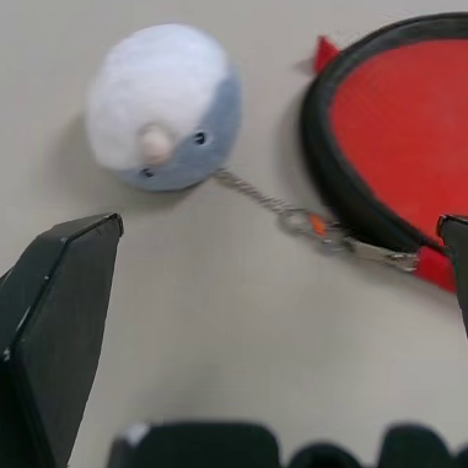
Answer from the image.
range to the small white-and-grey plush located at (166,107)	200 millimeters
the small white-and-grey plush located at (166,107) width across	69 millimeters
